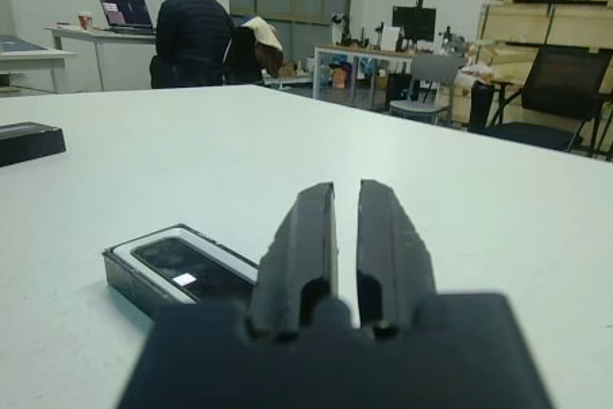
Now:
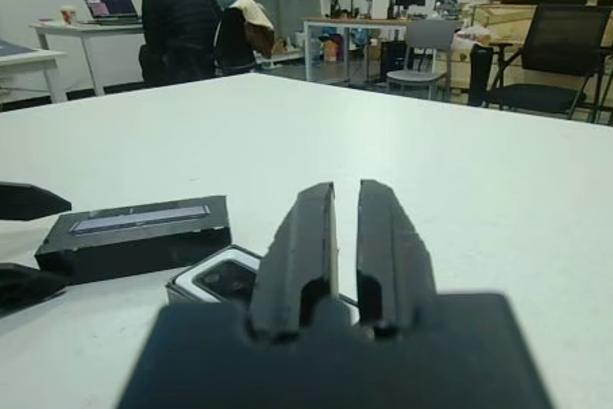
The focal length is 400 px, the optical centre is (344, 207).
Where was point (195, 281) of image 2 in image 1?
[134, 253]
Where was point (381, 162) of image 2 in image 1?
[356, 171]
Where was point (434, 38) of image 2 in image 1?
[438, 72]
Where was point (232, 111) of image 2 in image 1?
[222, 115]
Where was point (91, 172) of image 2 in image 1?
[68, 155]
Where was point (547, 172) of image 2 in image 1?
[518, 192]
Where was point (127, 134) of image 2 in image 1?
[113, 126]
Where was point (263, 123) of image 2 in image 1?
[250, 128]
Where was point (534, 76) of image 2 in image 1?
[532, 115]
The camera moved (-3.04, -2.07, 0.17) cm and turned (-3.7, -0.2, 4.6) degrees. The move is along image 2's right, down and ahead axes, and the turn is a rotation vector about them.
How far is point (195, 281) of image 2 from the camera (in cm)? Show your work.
Match in image 1: (134, 253)
Lens distortion: small
Without the rotation = (134, 253) rotated by (3.7, 0.2, -4.6) degrees = (140, 243)
Disparity in x = 140 - 195 = -55 px
Pixels from centre = 140 - 344 = -204 px
Depth = (focal length * move right - pixels from centre * move ahead) / disparity = (400 * (-3.04) - (-204) * 0.17) / (-55) = (-1216 - (-34.68)) / (-55) = -1181.32 / (-55) = 21.5 cm
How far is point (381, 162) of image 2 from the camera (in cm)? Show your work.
Match in image 1: (356, 171)
Lens distortion: small
Without the rotation = (356, 171) rotated by (3.7, 0.2, -4.6) degrees = (354, 144)
Disparity in x = 354 - 381 = -27 px
Pixels from centre = 354 - 344 = 10 px
Depth = (focal length * move right - pixels from centre * move ahead) / disparity = (400 * (-3.04) - 10 * 0.17) / (-27) = (-1216 - 1.7) / (-27) = -1217.7 / (-27) = 45.1 cm
